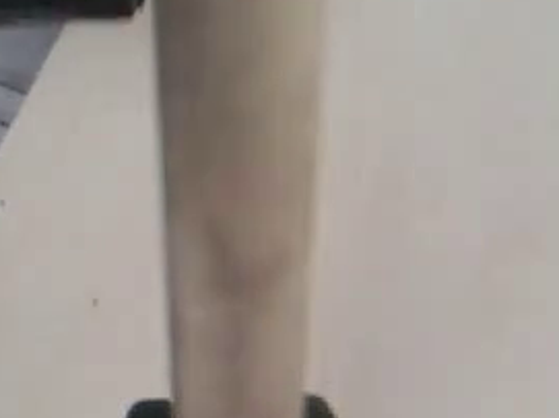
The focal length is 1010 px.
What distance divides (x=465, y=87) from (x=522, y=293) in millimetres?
162

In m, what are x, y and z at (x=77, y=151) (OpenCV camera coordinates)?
(-0.115, -0.033, 0.574)

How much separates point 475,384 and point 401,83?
0.725 feet

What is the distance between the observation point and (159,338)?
0.458 metres

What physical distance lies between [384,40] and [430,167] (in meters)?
0.129

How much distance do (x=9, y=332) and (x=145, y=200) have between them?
0.345 feet

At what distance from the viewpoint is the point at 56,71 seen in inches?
25.26

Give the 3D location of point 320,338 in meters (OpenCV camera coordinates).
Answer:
(0.018, 0.057, 0.449)

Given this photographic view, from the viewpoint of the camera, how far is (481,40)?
2.029 feet

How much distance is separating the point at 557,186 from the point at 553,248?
0.044 m

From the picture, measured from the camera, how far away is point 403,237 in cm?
49.3

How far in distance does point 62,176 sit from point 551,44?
294mm

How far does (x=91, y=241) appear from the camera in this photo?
513 millimetres

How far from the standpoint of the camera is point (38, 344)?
462 millimetres

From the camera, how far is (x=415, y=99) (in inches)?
22.75

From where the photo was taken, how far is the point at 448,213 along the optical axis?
50.4cm

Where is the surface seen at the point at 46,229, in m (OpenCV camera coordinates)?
(-0.121, 0.011, 0.523)

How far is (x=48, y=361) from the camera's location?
454mm
